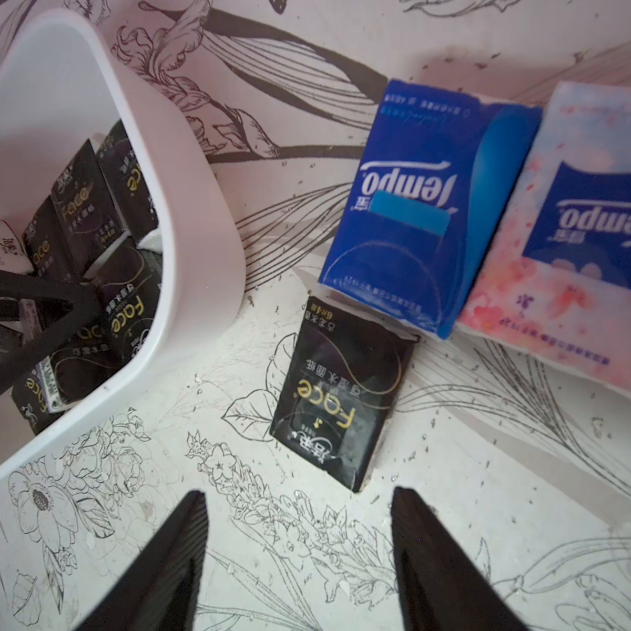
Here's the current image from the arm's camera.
If the white storage box at column 60, row 93 moves to the left, does it get farther from the gripper? -> yes
The white storage box at column 60, row 93 is the target. Which way does the blue packet have to move in the image to reach it, right or left? -> left
Does moving the blue packet to where the white storage box at column 60, row 93 is mean moving it farther from the camera or closer to the camera? -> farther
